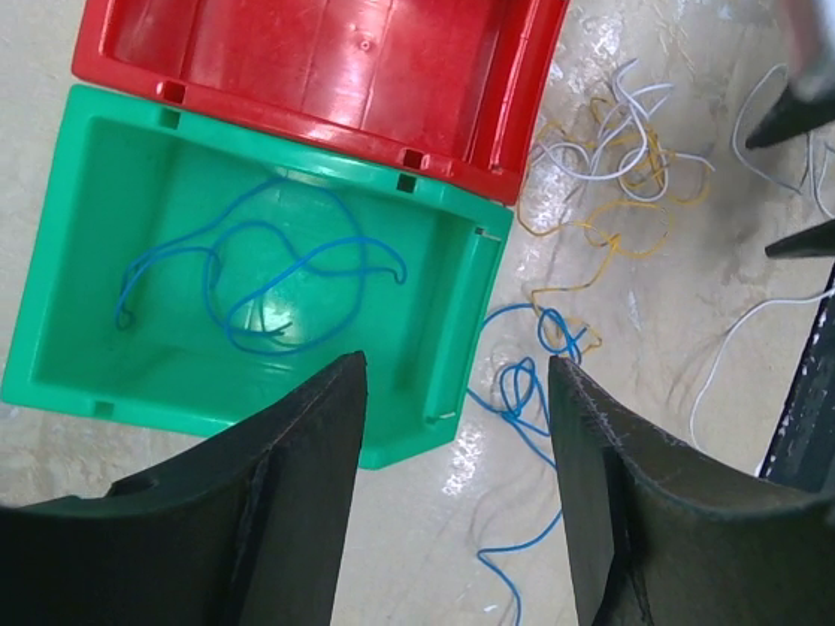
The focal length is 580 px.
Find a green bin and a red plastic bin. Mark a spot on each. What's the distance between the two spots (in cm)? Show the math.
Green bin: pixel (144, 171), depth ≈ 25.6 cm
Red plastic bin: pixel (386, 36), depth ≈ 29.4 cm
Offset across the image ≈ 12.6 cm
Depth offset = 29.4 - 25.6 = 3.8 cm
Straight-line distance = √(offset across the image² + depth offset²) = √(12.6² + 3.8²) = 13.2 cm
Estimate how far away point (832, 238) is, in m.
0.246
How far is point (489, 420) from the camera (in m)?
0.329
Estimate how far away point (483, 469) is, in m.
0.331
